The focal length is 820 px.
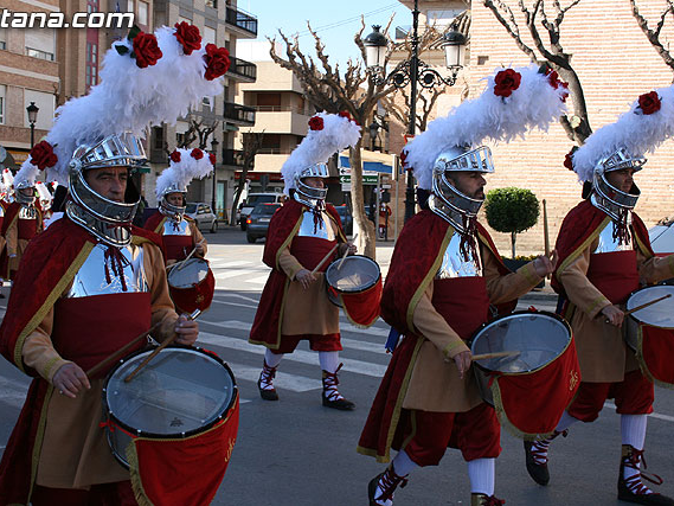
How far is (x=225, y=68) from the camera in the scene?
3.56 m

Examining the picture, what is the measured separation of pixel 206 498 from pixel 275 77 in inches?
2537

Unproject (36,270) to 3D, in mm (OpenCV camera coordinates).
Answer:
(-1227, 72, 3358)

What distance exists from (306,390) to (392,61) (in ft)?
174

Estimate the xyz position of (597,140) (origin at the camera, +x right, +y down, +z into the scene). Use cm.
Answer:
(167, -72, 528)

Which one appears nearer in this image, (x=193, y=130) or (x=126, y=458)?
(x=126, y=458)

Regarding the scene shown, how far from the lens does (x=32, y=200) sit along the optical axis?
1406cm

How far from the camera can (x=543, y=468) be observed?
5.12 metres

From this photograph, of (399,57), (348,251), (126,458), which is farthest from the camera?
(399,57)

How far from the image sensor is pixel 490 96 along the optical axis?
4.16 metres

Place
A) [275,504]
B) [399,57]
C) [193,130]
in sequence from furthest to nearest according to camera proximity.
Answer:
[399,57] → [193,130] → [275,504]

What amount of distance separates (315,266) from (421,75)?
41.5 ft

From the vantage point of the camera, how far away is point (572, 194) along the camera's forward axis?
830 inches

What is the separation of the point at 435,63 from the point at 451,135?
54795mm

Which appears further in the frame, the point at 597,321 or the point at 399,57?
the point at 399,57

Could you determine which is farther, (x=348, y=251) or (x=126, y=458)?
(x=348, y=251)

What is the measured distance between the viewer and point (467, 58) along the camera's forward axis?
34402 mm

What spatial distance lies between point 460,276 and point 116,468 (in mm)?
1878

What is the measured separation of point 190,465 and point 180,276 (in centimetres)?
524

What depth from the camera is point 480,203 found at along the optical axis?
13.7ft

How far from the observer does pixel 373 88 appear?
2028cm

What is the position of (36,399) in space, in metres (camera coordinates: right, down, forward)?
(-1.26, 0.62, 3.45)

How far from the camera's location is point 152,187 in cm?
4641
